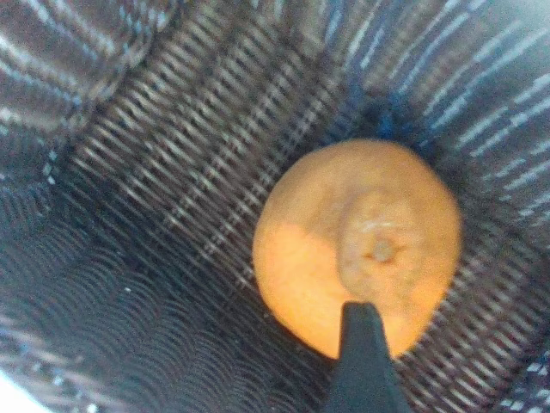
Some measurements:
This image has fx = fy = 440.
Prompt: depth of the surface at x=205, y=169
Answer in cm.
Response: 22.9 centimetres

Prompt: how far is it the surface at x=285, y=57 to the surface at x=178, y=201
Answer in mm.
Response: 91 millimetres

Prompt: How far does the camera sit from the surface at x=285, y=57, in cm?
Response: 21.5 centimetres

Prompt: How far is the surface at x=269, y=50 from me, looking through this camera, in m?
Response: 0.215 metres

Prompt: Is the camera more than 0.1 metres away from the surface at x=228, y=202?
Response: yes

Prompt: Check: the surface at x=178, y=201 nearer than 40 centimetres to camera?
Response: yes

